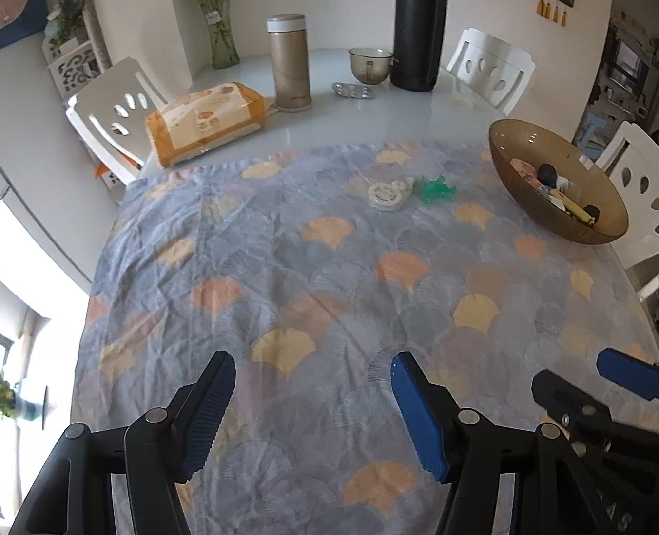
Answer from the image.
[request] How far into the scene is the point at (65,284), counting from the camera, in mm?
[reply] About 789 millimeters.
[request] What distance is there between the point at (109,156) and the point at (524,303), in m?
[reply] About 0.743 meters.
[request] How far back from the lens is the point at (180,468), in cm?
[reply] About 5.6 centimeters.
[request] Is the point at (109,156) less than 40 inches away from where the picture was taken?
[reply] Yes.
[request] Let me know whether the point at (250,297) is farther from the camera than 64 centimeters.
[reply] No.
